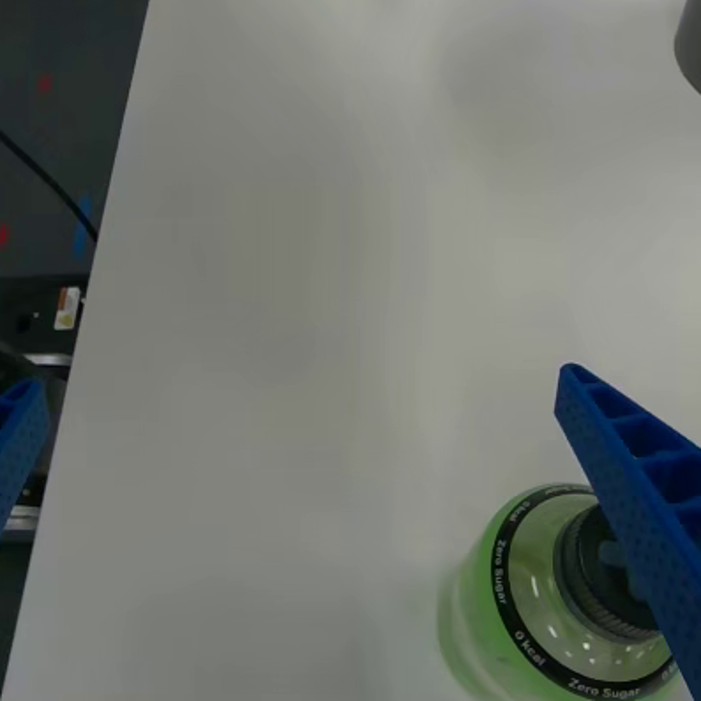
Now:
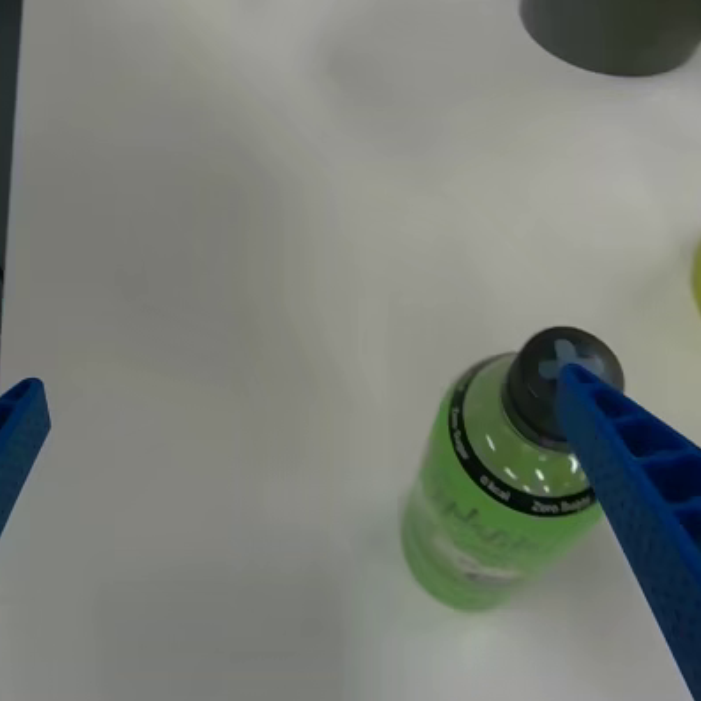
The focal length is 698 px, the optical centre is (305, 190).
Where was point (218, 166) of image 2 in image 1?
[318, 175]
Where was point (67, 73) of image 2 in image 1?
[186, 55]
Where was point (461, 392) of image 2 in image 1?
[513, 524]
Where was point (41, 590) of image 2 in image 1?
[78, 579]
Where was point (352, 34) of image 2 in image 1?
[482, 48]
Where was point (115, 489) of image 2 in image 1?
[162, 494]
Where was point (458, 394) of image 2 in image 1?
[508, 524]
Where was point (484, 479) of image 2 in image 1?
[519, 634]
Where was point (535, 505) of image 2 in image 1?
[573, 682]
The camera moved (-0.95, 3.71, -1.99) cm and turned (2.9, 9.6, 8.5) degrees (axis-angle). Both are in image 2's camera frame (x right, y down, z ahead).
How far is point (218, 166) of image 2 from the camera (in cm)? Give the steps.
Same point in image 1: (318, 175)
Lens distortion: small
Without the rotation = (318, 175) rotated by (-2.9, -9.6, -8.5) degrees = (201, 217)
Disparity in y = 217 − 166 = 51 px
Pixels from centre = 217 − 190 = 27 px
Depth = (focal length × move down − pixels from centre × move ahead) / disparity = (698 × 3.71 − 27 × (-1.99)) / 51 = (2589.58 − (-53.73)) / 51 = 2643.31 / 51 = 51.8 cm
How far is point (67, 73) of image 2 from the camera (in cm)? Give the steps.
Same point in image 1: (186, 55)
Lens distortion: small
Without the rotation = (186, 55) rotated by (-2.9, -9.6, -8.5) degrees = (46, 115)
Disparity in y = 115 − 73 = 42 px
Pixels from centre = 115 − 190 = -75 px
Depth = (focal length × move down − pixels from centre × move ahead) / disparity = (698 × 3.71 − (-75) × (-1.99)) / 42 = (2589.58 − 149.25) / 42 = 2440.33 / 42 = 58.1 cm
